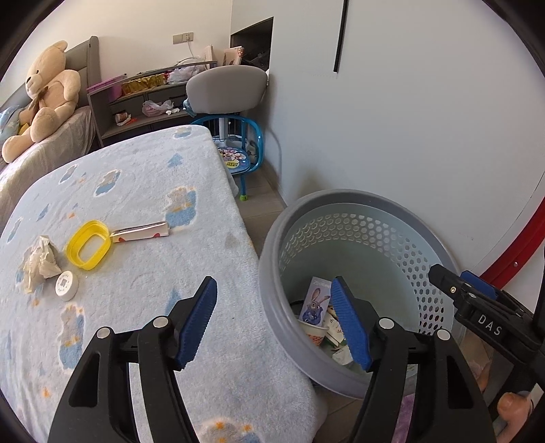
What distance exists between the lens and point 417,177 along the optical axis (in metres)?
0.311

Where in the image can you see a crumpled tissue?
(39, 264)

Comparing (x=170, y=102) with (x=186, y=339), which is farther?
(x=170, y=102)

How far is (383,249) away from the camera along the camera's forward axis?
12.39 inches

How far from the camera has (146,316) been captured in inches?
6.45

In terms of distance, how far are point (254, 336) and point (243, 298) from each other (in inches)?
1.52

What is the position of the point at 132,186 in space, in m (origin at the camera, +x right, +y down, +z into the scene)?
(-0.243, -0.080, 0.295)

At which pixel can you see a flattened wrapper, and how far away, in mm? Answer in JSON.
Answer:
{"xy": [139, 233], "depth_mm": 220}

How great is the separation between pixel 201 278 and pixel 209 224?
0.248 feet

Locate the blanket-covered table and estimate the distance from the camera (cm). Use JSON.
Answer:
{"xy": [143, 190], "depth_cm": 28.7}

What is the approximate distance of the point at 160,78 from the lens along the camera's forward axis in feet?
3.607

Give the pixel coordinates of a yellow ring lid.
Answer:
(89,249)

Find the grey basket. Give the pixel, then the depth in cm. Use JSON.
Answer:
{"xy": [272, 272], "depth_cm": 17.4}

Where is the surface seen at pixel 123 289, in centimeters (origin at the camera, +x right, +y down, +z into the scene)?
(-16.3, 6.1, 17.8)

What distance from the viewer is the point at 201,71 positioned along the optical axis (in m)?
1.107

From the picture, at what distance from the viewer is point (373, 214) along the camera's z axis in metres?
0.292

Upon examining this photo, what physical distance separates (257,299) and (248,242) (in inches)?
2.79

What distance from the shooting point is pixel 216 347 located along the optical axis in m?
0.155

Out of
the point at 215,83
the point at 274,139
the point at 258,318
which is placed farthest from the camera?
the point at 274,139

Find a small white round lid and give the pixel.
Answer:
(66,285)

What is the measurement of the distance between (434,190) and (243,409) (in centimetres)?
40.5

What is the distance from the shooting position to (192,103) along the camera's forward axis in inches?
29.29

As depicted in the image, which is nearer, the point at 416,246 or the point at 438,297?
the point at 438,297
